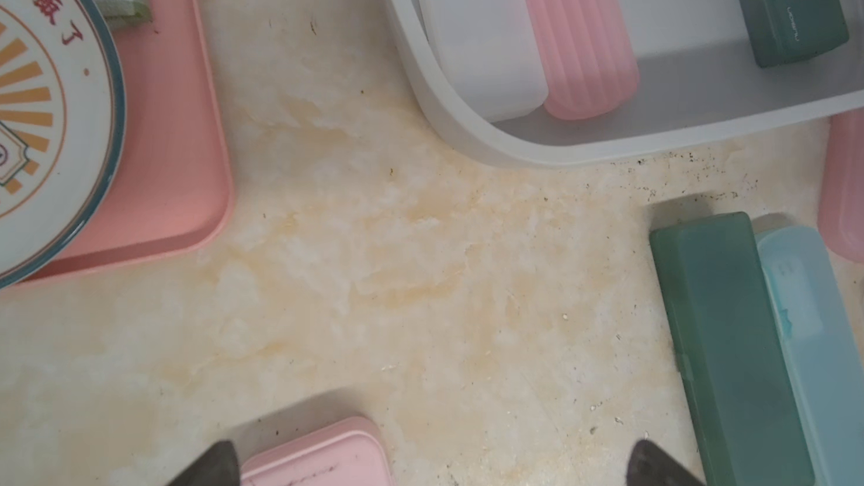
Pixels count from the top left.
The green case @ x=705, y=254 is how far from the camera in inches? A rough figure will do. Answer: Roughly 11 inches from the viewpoint.
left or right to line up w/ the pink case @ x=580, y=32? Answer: Right, I think.
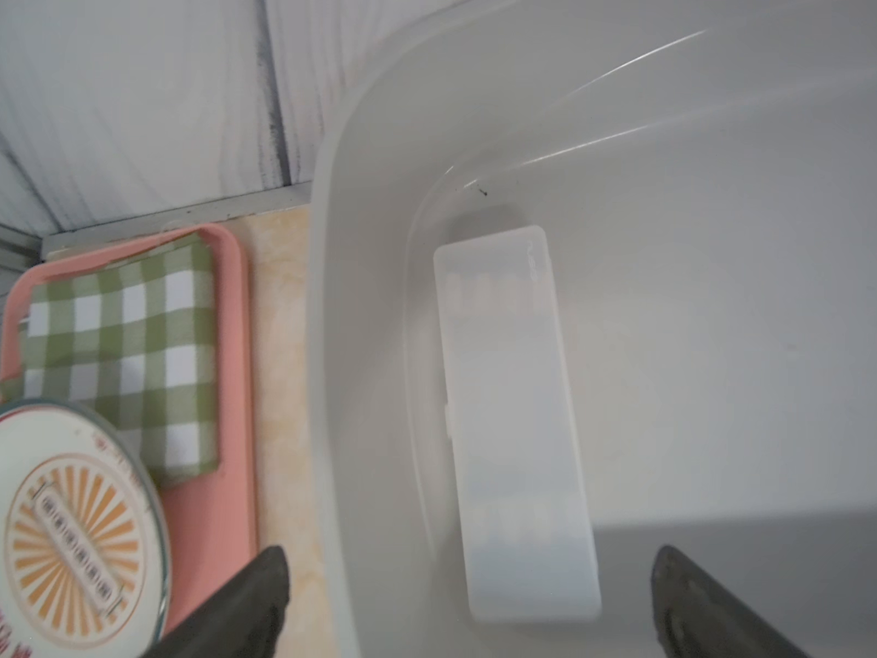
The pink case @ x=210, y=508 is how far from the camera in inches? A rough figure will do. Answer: Roughly 10 inches from the viewpoint.
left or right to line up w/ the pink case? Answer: Left, I think.
